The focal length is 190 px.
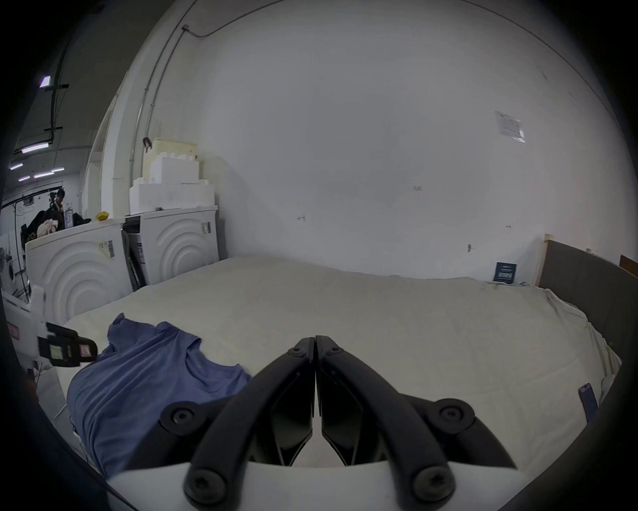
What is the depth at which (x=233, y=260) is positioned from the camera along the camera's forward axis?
1.077 meters

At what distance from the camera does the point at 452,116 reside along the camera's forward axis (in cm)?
68.8

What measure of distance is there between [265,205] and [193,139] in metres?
1.057

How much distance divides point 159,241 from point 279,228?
28.28 inches

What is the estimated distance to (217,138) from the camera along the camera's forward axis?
1160 mm

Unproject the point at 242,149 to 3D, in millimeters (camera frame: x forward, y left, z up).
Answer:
(1119, 536, 740)

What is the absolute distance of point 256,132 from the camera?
105.7 centimetres

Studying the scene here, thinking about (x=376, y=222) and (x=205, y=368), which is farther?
(x=376, y=222)

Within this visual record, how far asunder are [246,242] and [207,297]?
0.718 metres

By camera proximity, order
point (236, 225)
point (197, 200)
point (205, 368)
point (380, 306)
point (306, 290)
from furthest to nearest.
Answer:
point (236, 225) > point (197, 200) > point (306, 290) > point (380, 306) > point (205, 368)

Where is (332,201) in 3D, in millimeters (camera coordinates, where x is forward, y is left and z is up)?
(1027, -74, 307)

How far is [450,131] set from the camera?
2.368 feet

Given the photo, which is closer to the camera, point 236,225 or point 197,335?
point 197,335

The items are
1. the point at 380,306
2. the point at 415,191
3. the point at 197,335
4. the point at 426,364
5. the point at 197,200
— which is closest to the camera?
the point at 426,364

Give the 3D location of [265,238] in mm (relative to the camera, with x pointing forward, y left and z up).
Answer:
(1214, 356, 115)

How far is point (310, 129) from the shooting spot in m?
0.955

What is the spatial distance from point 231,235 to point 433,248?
4.362 ft

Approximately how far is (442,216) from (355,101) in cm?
80.5

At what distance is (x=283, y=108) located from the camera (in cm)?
96.4

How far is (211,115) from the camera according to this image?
3.698 ft

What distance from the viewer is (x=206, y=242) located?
1.104 metres

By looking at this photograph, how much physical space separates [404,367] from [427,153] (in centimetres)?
99.0
